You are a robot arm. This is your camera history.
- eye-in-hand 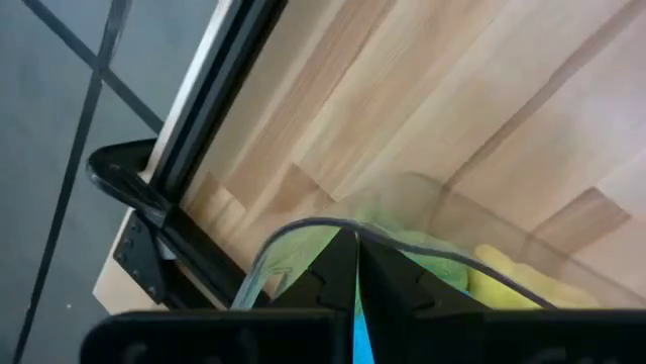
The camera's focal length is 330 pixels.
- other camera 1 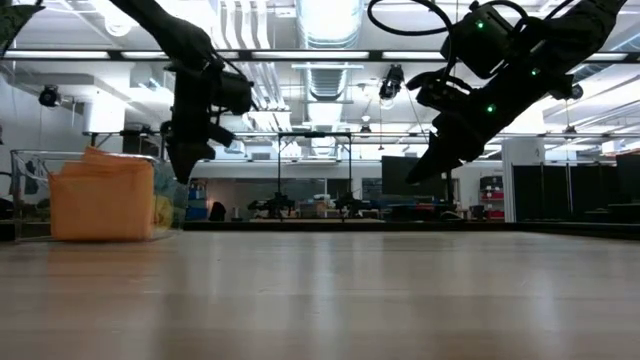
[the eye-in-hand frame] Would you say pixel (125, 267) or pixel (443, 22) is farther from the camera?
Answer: Pixel (125, 267)
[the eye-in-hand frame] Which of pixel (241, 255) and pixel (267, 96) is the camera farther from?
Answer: Pixel (241, 255)
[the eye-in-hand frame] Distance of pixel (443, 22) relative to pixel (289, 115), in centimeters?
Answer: ~10.5 centimetres
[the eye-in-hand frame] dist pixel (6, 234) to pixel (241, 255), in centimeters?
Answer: ~271.0 centimetres
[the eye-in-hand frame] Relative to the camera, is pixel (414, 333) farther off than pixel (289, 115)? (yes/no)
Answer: No
